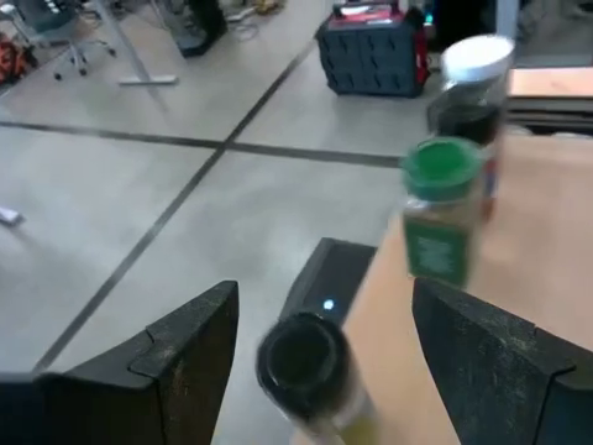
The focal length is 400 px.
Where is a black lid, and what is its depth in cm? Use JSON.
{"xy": [304, 347], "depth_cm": 17.2}
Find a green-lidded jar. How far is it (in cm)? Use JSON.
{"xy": [441, 166], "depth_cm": 22.9}
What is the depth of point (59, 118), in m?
3.250
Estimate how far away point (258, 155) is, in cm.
204.1
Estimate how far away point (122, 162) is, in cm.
243.2
